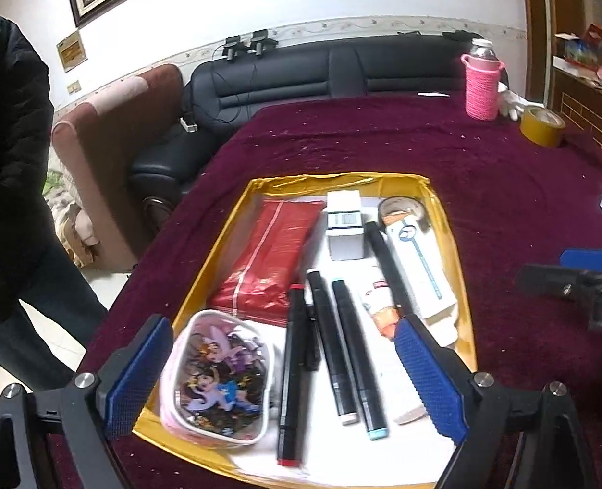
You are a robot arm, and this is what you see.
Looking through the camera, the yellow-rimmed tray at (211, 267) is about 271 mm away.
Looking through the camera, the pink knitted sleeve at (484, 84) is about 470 mm away.
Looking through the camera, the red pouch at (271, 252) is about 284 mm away.
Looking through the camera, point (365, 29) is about 1344 mm away.
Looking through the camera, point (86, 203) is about 1120 mm away.
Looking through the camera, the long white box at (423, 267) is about 238 mm away.
